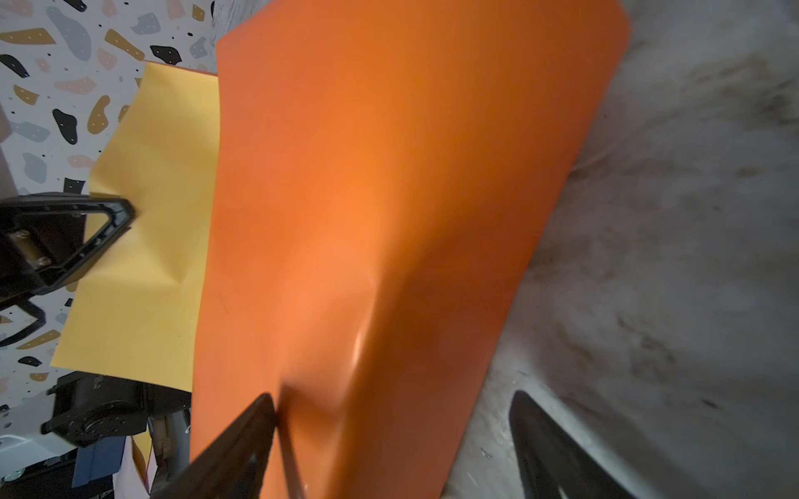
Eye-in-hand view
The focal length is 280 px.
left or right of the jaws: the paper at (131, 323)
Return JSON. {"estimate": "left"}
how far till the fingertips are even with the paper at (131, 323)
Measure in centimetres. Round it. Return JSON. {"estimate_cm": 11}
